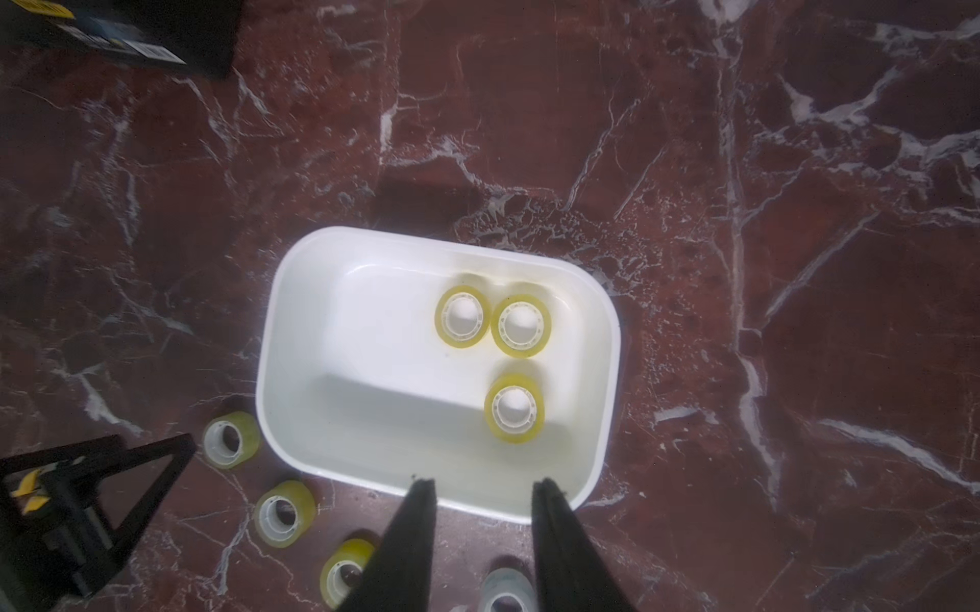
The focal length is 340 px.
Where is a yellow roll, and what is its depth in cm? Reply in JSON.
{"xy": [277, 532], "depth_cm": 29.8}
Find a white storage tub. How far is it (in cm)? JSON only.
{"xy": [369, 396], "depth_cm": 30.2}
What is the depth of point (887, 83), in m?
0.27
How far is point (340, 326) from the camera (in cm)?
30.6
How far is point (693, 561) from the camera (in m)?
0.28
